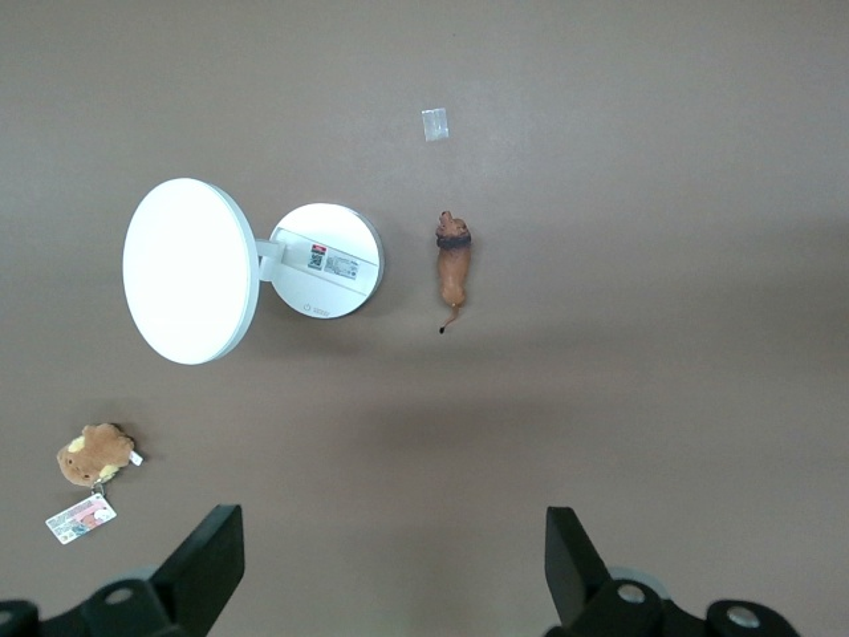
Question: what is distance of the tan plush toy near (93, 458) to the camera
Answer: 0.585 m.

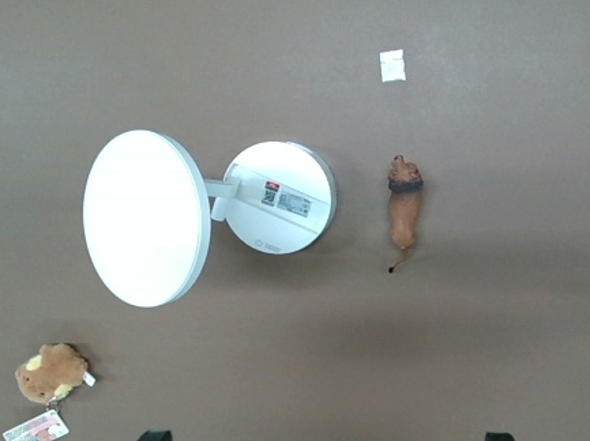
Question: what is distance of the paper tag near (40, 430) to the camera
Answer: 0.668 m.

